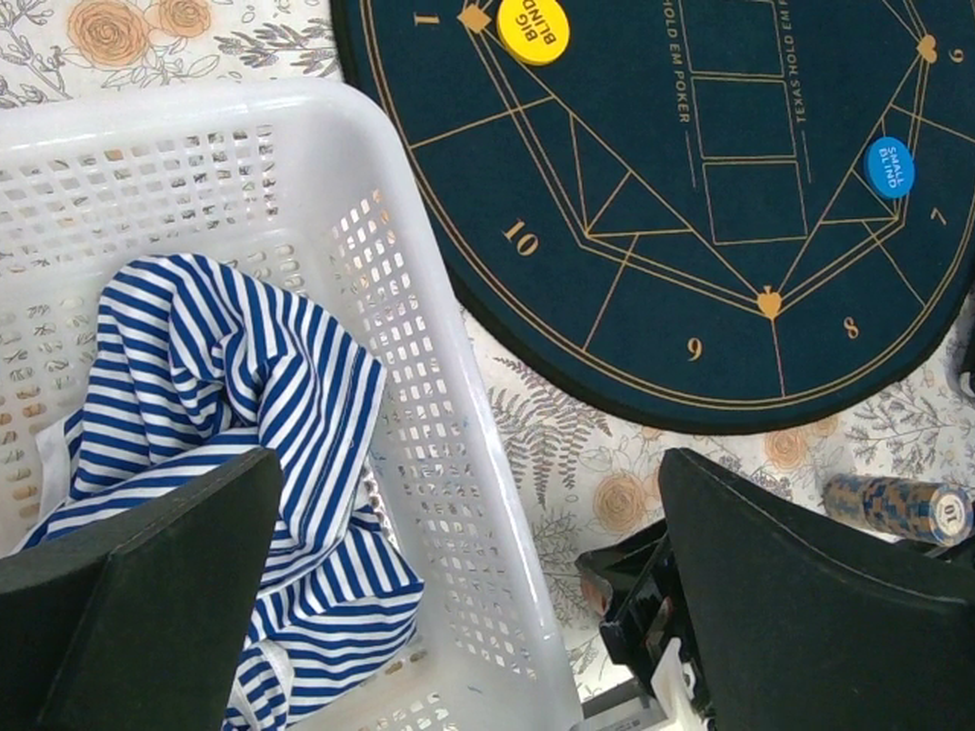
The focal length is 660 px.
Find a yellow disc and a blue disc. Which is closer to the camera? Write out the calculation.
Yellow disc: pixel (549, 34), depth ≈ 43.4 cm
Blue disc: pixel (890, 163), depth ≈ 52.9 cm
Compare the depths: 43.4 < 52.9
Answer: yellow disc
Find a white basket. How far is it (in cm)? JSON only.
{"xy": [2, 206], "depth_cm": 26.9}
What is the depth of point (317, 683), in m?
0.35
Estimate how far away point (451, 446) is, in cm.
31.5
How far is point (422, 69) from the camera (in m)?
0.41
